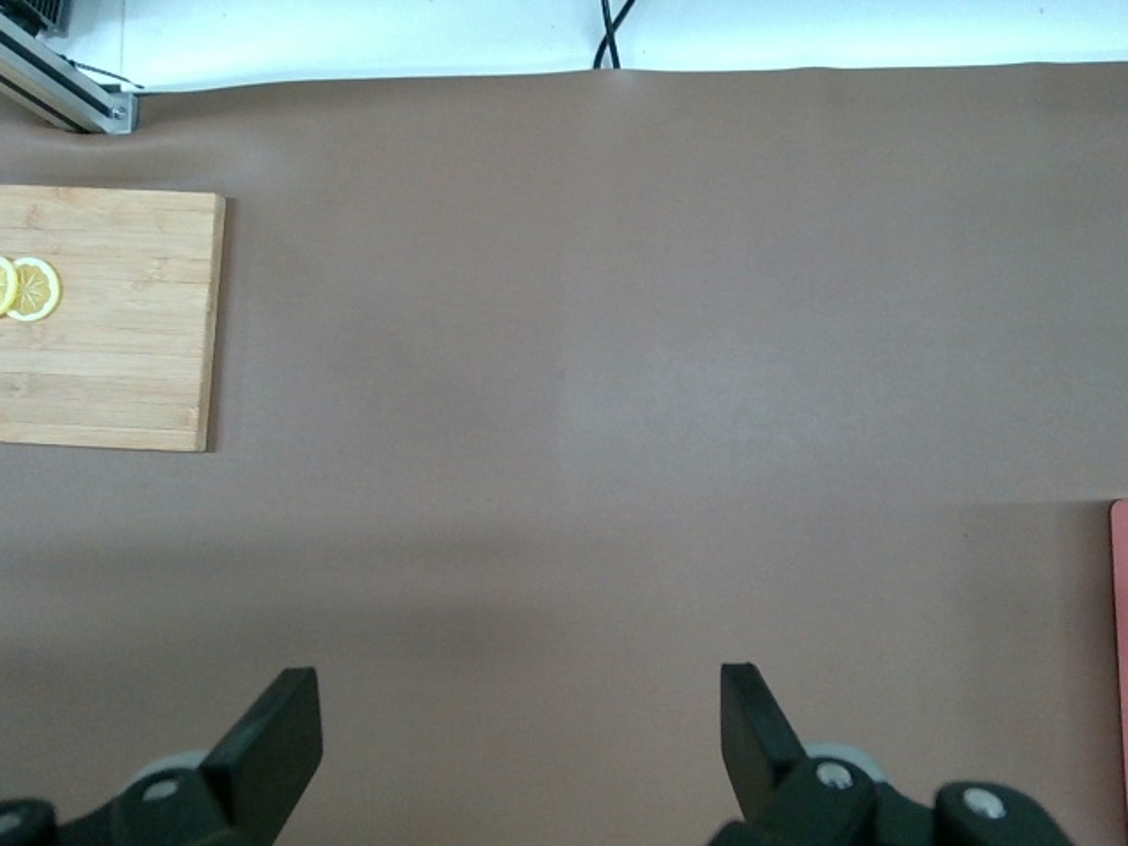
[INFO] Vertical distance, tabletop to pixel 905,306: 0.0 cm
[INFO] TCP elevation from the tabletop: 44.2 cm
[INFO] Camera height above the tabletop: 60.8 cm
